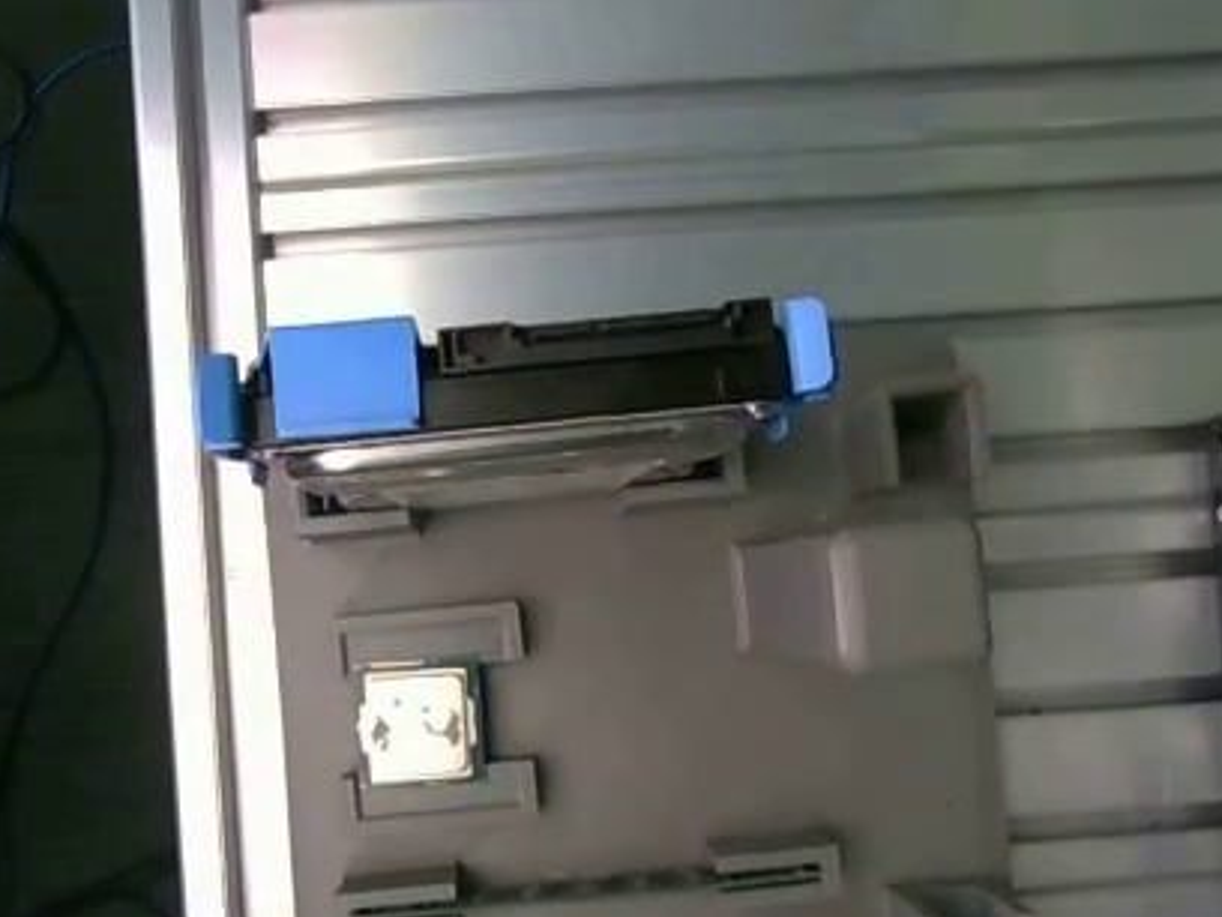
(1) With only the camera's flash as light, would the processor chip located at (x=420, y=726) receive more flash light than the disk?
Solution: no
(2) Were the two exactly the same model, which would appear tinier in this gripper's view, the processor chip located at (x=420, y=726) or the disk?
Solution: the processor chip
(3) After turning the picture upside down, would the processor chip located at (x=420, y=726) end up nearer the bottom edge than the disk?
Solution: no
